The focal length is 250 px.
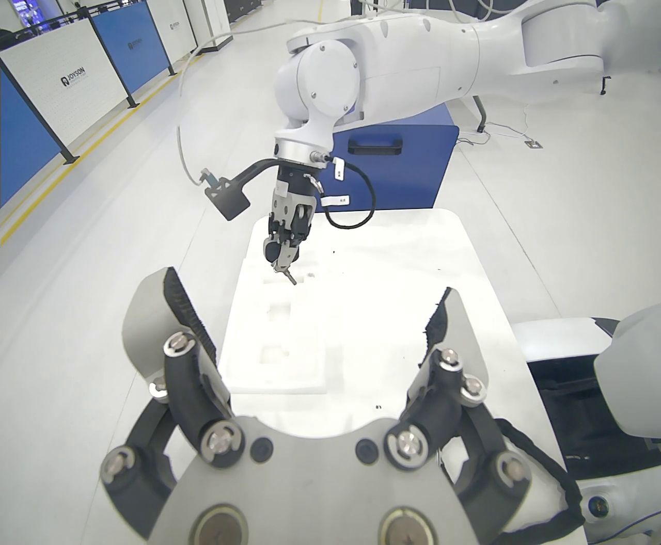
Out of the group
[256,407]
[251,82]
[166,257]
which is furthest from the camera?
[251,82]

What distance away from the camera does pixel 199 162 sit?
222.4 centimetres

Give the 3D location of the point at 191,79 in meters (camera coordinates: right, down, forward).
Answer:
(-2.041, -3.273, 3.861)

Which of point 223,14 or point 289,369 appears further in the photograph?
point 223,14

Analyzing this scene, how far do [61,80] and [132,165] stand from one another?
1438 millimetres

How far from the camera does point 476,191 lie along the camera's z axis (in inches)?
67.96

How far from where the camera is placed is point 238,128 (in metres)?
2.56

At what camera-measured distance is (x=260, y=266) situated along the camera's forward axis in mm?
604

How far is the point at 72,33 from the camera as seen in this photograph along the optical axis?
2.34 m

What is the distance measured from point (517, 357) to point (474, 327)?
0.09m

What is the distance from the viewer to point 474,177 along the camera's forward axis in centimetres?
182.6

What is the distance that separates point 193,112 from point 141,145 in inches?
33.35

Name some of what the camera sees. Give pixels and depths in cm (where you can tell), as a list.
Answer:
- tray [279,355]: 47.3 cm
- key [291,278]

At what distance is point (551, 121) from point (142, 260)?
391.0cm

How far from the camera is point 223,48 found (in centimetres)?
500.6

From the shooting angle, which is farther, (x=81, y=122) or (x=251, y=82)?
(x=251, y=82)

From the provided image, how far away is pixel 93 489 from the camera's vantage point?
2.834 ft

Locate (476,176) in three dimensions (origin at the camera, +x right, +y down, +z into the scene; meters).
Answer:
(1.230, -0.776, 1.831)
